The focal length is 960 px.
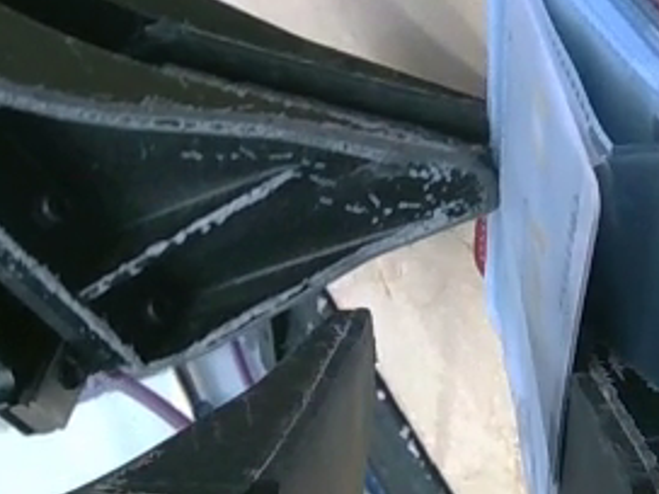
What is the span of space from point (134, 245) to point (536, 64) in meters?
0.085

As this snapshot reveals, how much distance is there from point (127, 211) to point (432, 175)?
5.6 centimetres

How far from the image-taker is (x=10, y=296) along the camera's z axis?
187 mm

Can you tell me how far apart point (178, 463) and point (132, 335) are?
0.101 m

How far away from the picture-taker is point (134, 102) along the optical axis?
0.517 feet

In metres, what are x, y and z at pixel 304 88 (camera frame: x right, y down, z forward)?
(-0.004, -0.029, 0.177)

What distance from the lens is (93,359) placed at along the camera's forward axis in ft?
0.622

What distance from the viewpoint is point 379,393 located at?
1.106 ft

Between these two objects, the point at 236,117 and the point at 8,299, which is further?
the point at 8,299

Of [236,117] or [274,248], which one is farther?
[274,248]

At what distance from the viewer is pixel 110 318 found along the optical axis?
184mm

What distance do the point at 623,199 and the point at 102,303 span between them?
0.344 feet

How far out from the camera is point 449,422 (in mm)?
282

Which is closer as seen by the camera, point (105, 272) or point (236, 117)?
point (236, 117)

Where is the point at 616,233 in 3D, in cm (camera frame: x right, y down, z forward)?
(3.6, -0.2, 11.8)

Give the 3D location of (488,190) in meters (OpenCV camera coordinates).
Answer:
(0.028, -0.010, 0.167)

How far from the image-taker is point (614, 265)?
0.121 m

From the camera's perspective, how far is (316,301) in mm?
378

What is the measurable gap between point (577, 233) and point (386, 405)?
0.739 ft

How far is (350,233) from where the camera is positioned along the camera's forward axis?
0.177m

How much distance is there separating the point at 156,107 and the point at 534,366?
74 millimetres
